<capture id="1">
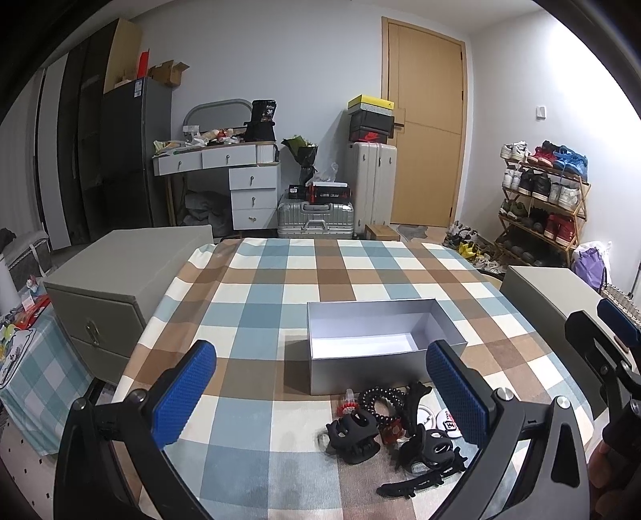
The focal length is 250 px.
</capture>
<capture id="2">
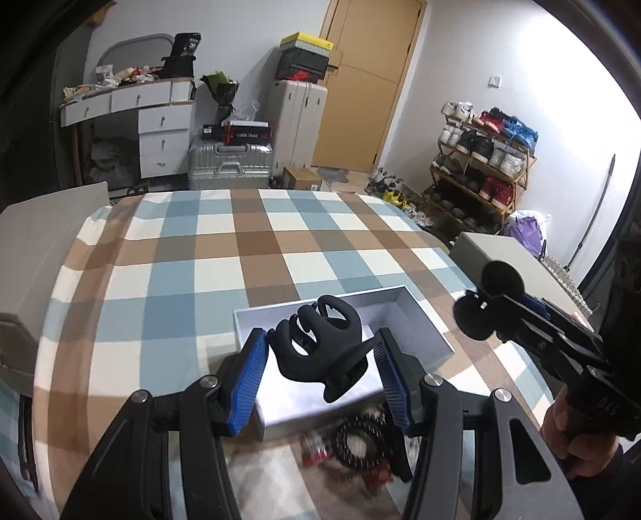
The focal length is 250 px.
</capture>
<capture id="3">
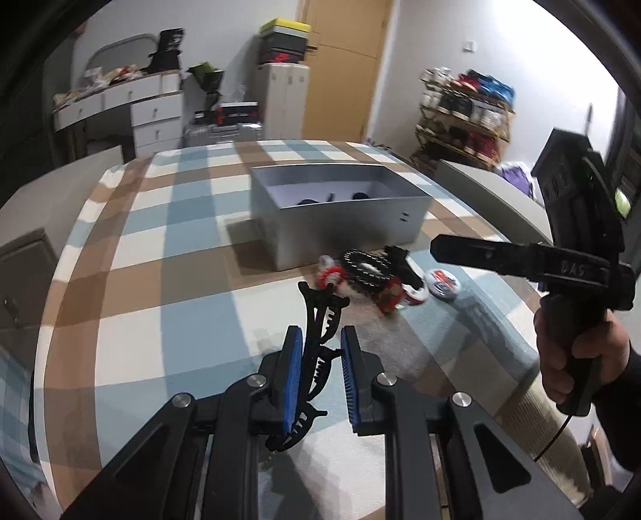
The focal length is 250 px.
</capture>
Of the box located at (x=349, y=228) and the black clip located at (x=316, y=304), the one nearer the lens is the black clip.
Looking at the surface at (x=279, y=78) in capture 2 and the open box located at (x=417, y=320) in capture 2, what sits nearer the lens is the open box located at (x=417, y=320) in capture 2.
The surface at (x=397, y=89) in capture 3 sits 1752 mm from the camera.
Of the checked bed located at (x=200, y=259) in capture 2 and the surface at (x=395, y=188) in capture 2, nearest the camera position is the checked bed located at (x=200, y=259) in capture 2.
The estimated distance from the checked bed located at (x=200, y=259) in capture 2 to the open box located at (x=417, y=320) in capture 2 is 281 mm.
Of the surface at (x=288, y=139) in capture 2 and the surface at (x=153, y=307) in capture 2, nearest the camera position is the surface at (x=153, y=307) in capture 2.
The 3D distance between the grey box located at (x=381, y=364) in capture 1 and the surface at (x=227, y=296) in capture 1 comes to 294 mm.
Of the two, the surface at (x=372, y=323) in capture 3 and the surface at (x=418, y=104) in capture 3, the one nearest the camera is the surface at (x=372, y=323) in capture 3.
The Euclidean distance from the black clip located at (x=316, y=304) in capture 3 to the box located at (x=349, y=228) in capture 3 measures 105 mm.
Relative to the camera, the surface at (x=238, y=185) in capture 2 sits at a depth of 1246 mm.
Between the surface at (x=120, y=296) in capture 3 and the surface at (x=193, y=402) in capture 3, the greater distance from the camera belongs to the surface at (x=120, y=296) in capture 3.
